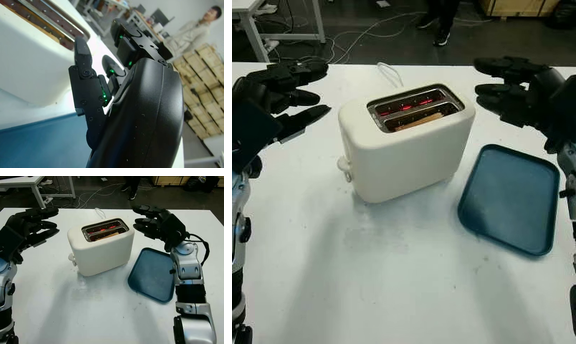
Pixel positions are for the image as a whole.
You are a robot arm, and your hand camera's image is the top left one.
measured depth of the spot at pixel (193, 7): 2899 mm
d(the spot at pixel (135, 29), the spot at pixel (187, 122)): 3837 mm
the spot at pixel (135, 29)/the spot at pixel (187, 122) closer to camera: the spot at pixel (135, 29)
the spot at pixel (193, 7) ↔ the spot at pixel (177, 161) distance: 4067 mm
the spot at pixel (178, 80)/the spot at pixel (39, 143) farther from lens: the spot at pixel (39, 143)
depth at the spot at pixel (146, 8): 3401 mm
